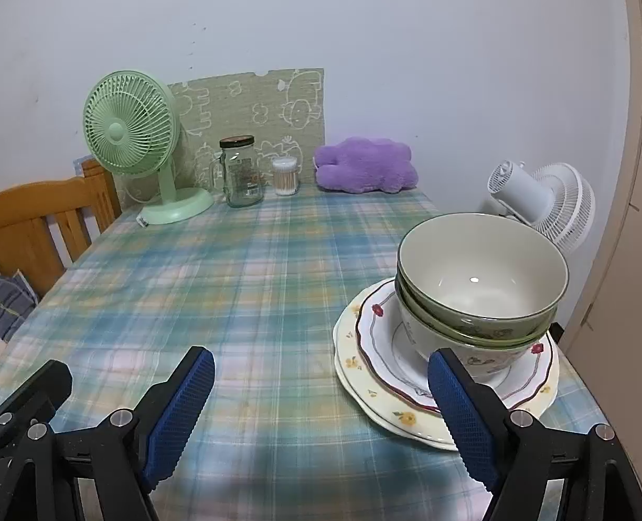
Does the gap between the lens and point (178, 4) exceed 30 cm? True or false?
true
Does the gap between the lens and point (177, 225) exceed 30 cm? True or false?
true
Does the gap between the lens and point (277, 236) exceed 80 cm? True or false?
false
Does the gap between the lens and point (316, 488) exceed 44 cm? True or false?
false
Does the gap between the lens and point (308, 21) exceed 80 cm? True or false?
false
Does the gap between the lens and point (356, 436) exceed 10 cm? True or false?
true
